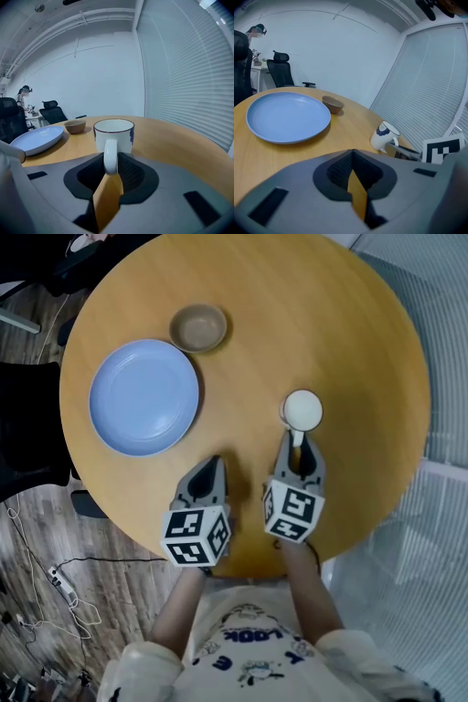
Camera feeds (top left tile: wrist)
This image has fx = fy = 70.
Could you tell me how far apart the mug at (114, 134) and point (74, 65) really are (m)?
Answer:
It comes to 1.810 m.
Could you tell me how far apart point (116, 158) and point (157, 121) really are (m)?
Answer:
It comes to 0.452 m.
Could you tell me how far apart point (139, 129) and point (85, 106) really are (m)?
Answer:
It comes to 1.278 m.
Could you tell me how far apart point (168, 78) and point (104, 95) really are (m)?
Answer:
It comes to 1.061 m.
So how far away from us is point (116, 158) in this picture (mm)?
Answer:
That's 85 mm.
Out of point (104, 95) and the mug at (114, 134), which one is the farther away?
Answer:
Farther: point (104, 95)
